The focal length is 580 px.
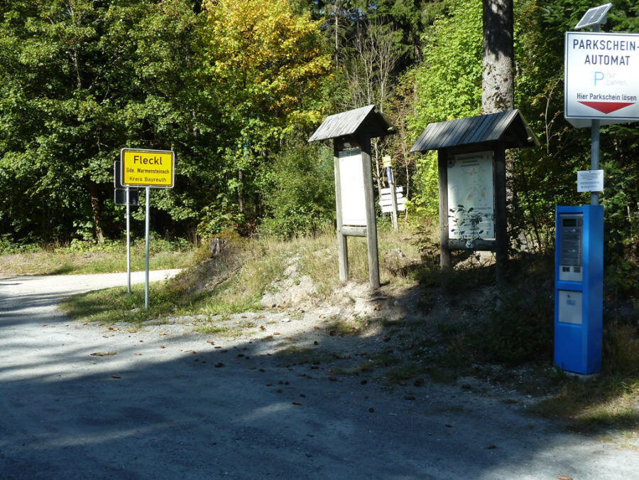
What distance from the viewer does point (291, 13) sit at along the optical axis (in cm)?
2989

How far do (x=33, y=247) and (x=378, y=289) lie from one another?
2303 cm

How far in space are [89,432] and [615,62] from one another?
5.88 m

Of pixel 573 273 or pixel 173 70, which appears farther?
pixel 173 70

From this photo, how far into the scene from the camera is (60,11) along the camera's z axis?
25109 millimetres

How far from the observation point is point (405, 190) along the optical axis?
34.1 meters

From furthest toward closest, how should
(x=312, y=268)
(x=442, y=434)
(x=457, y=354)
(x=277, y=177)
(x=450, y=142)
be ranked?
(x=277, y=177) > (x=312, y=268) > (x=450, y=142) > (x=457, y=354) > (x=442, y=434)

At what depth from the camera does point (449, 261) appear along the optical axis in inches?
364

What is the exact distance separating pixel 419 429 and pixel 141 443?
88.0 inches

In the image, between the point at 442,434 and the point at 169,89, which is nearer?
the point at 442,434

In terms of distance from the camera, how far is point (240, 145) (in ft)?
92.3

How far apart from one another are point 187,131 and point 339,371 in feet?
73.7

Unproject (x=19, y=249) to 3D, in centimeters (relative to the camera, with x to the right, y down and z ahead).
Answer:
(-1408, 47, 2744)

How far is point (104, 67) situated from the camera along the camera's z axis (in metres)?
26.2

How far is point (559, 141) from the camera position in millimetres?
9578

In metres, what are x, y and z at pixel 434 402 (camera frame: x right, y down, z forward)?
(1.11, 1.56, 5.64)

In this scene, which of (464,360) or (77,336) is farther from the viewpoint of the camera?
(77,336)

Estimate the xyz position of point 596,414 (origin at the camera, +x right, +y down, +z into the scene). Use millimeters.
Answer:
(2316, 1457, 4895)

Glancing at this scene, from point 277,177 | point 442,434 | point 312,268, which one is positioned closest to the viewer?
point 442,434

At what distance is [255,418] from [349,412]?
85cm

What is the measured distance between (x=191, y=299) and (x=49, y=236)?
68.6 ft

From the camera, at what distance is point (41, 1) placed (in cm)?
2511

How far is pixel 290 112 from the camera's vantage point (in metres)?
29.8
